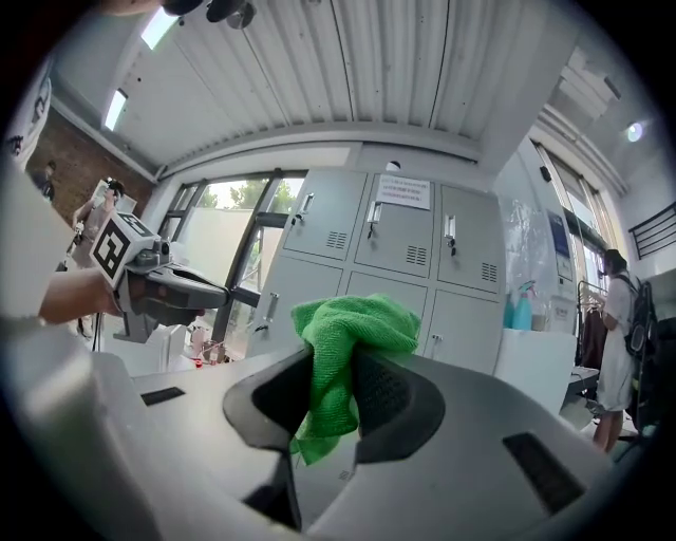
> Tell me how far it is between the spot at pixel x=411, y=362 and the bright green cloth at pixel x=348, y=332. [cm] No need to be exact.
4 centimetres
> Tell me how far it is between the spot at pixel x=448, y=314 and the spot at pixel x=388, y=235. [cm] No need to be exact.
35 centimetres
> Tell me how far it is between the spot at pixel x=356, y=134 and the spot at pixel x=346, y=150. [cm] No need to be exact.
18 centimetres
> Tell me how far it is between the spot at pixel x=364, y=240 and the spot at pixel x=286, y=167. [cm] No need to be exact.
176 centimetres
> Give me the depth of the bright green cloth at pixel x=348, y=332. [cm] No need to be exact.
9 centimetres
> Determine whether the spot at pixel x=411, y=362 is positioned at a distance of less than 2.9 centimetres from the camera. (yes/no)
No
